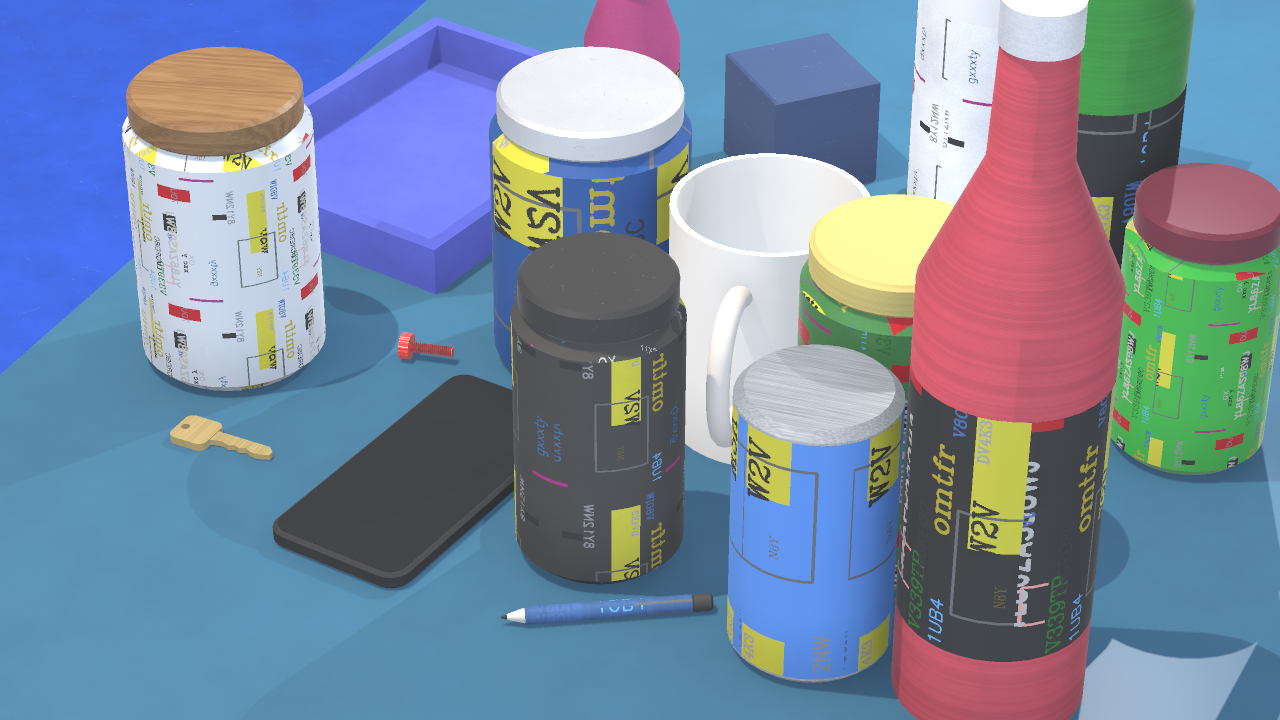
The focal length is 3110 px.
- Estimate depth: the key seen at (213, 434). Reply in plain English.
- 137 cm from the camera.
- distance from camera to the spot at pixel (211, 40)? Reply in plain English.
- 308 cm.
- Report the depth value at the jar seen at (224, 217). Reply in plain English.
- It's roughly 134 cm from the lens.
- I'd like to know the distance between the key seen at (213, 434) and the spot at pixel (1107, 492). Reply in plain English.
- Around 39 cm, point to point.
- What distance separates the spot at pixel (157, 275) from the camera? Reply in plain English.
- The camera is 137 cm from the spot at pixel (157, 275).
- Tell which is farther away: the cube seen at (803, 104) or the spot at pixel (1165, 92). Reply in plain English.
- Looks like the cube seen at (803, 104).
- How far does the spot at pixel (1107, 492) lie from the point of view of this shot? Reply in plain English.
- Close to 134 cm.
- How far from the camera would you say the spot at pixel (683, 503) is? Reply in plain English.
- Looks like 129 cm.
